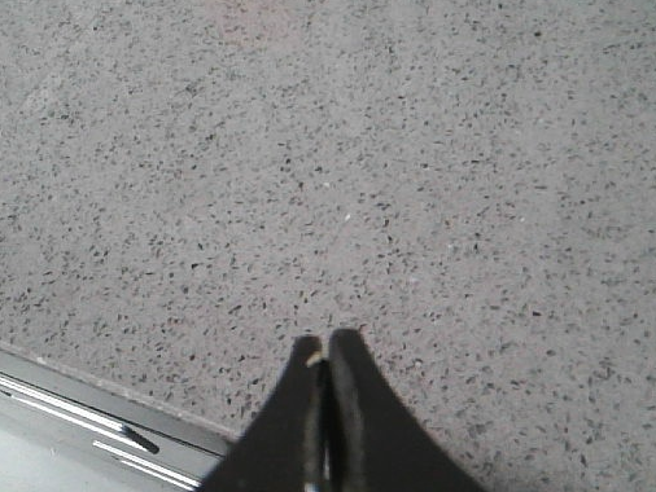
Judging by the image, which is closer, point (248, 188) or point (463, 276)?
point (463, 276)

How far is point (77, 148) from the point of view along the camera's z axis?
304 millimetres

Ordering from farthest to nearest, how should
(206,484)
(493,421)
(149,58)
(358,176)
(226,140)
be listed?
(149,58) > (226,140) > (358,176) > (493,421) > (206,484)

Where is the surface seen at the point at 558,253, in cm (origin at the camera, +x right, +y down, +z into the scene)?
(8.5, 0.2, 23.8)

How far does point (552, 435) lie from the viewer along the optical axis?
8.10 inches

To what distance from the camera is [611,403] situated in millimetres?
208

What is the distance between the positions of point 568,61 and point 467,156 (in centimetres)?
7.1

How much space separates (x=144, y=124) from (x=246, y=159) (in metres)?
0.059

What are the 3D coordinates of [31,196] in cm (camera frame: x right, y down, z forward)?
(-13.5, -2.3, 29.1)

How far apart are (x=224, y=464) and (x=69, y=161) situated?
258 mm

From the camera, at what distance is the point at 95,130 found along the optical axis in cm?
30.8

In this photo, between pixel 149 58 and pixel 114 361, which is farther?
pixel 149 58

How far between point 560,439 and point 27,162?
25.7 cm

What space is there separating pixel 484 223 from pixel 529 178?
2.9 cm

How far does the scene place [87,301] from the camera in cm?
25.7

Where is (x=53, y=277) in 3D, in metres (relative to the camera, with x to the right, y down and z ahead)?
(-0.113, 0.013, 0.265)

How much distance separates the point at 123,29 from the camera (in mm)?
347

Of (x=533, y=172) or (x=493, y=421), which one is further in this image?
(x=533, y=172)

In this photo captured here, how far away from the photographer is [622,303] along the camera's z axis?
8.83 inches

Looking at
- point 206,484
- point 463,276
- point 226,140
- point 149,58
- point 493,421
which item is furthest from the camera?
point 149,58

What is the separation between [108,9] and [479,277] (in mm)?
262

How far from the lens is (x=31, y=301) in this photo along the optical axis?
26.1 centimetres

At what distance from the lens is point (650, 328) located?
219 millimetres
